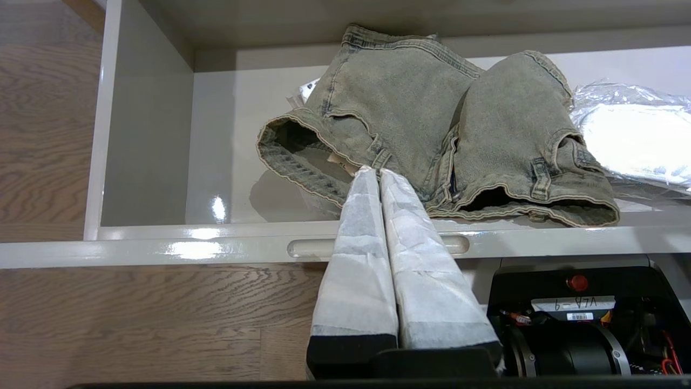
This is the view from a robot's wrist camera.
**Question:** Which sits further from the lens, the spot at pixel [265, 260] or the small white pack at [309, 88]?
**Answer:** That's the small white pack at [309, 88].

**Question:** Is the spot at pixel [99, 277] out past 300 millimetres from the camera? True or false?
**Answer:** True.

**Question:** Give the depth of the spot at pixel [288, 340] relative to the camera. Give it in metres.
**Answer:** Approximately 0.452 metres.

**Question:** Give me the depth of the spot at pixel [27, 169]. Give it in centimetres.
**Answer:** 59.6 centimetres from the camera.

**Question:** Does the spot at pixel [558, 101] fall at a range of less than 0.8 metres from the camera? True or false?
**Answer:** True.

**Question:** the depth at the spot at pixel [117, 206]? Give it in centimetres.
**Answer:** Close to 34.5 centimetres.

